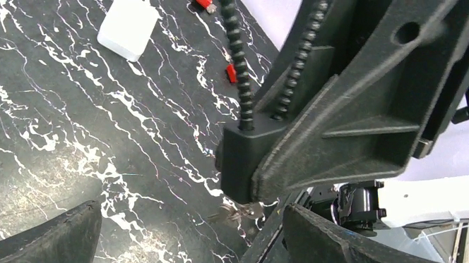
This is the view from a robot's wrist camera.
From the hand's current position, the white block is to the left.
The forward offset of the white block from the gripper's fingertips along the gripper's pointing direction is 40.6 centimeters.
